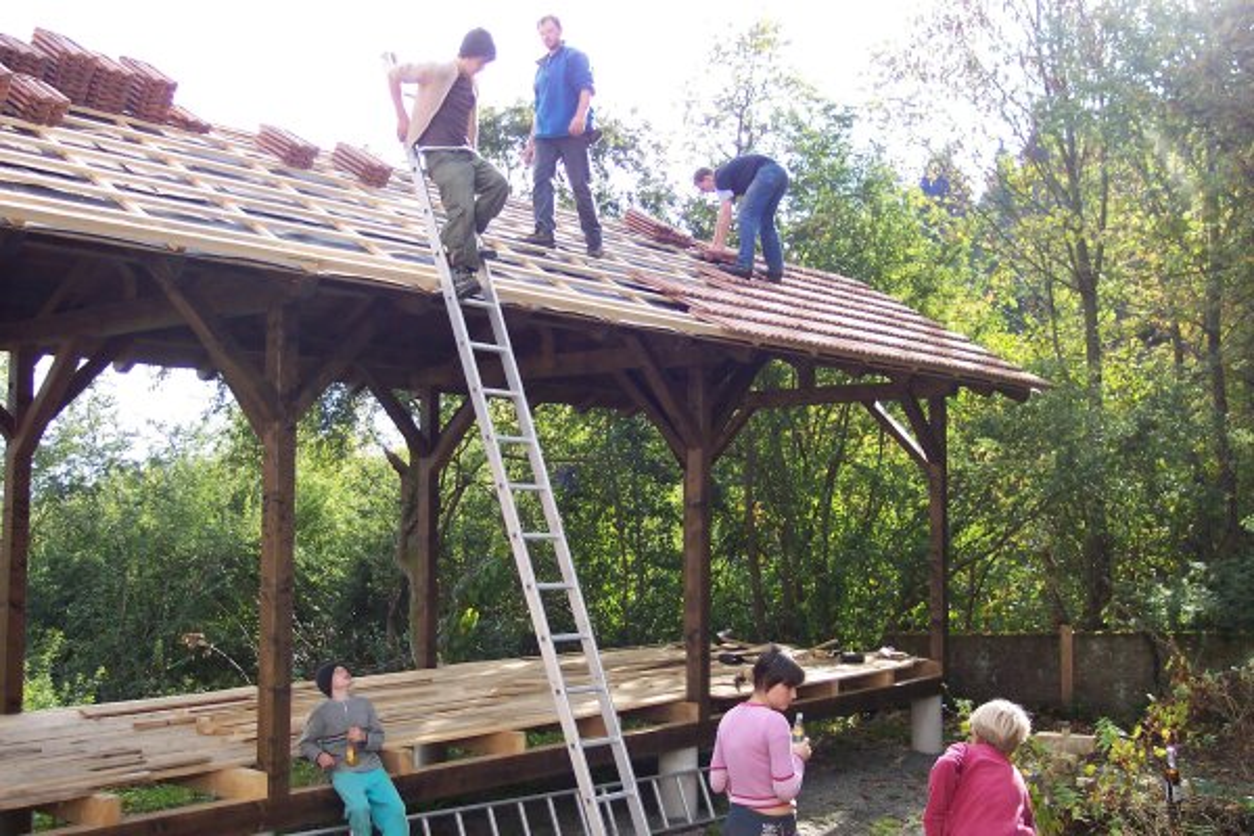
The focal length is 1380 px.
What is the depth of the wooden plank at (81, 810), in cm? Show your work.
Endpoints: (48, 811), (122, 804)
Real size ≈ 30.9 cm
Size in pixels = √((122 - 48)² + (811 - 804)²) = 74 px
Depth = focal length · real size / size in pixels = 1380 · 30.9 / 74 = 576.2 cm
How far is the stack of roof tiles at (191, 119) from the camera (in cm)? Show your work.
Endpoints: (167, 113), (212, 128)
Real size ≈ 33.5 cm
Size in pixels = √((212 - 167)² + (128 - 113)²) = 47 px
Depth = focal length · real size / size in pixels = 1380 · 33.5 / 47 = 983.6 cm
